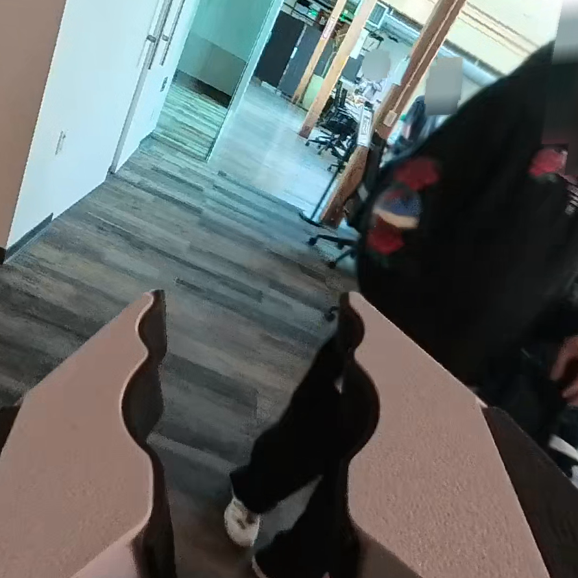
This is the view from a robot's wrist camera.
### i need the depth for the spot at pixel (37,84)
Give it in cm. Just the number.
187.5

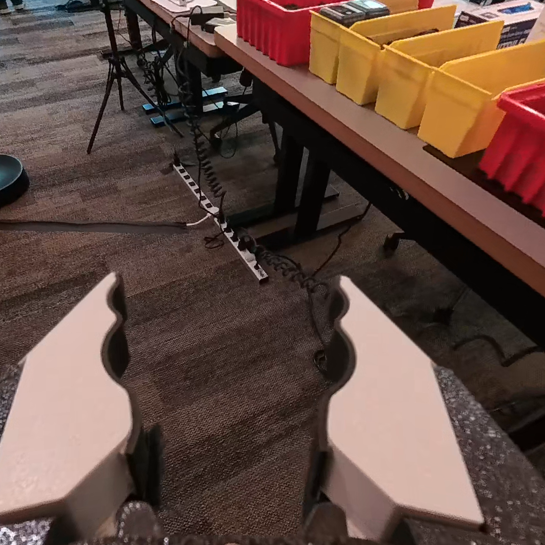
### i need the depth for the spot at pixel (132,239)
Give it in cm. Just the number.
157.2

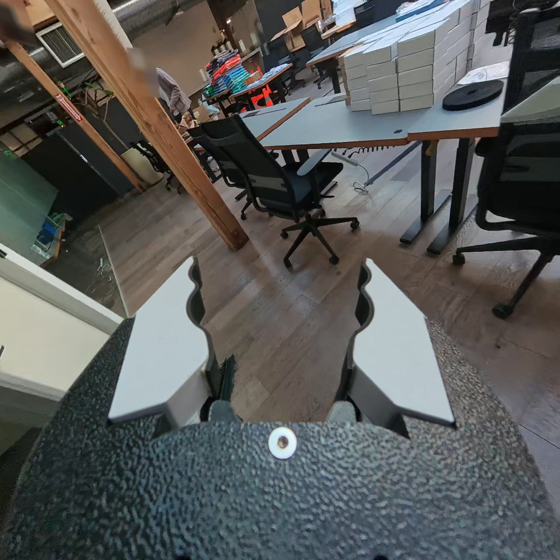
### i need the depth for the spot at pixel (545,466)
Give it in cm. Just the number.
78.0

